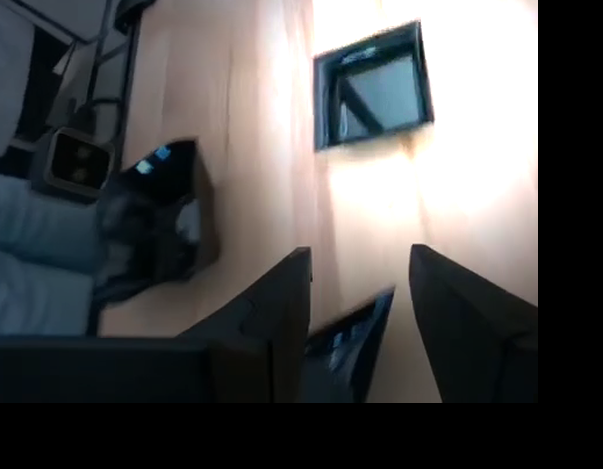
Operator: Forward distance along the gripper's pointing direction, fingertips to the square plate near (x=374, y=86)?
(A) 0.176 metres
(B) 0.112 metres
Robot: B
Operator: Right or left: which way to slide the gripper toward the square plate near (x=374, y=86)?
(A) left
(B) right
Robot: B
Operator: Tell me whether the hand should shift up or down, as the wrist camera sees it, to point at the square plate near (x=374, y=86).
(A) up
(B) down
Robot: A
